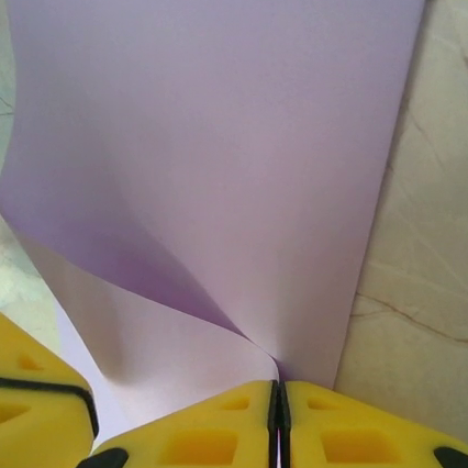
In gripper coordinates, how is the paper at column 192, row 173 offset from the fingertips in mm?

left: 18; up: 46; forward: 17

